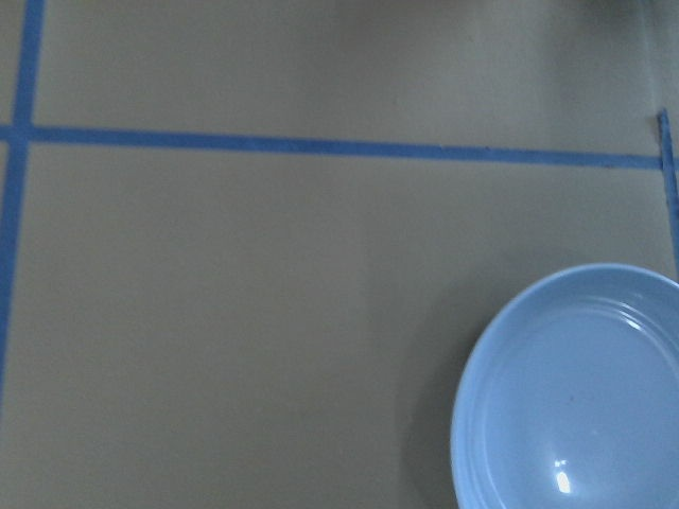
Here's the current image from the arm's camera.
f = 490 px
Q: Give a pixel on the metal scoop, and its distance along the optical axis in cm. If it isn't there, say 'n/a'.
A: n/a
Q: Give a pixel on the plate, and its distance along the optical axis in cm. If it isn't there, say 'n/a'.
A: (573,392), 29 cm
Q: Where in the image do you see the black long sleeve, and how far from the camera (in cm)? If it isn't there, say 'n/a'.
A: n/a
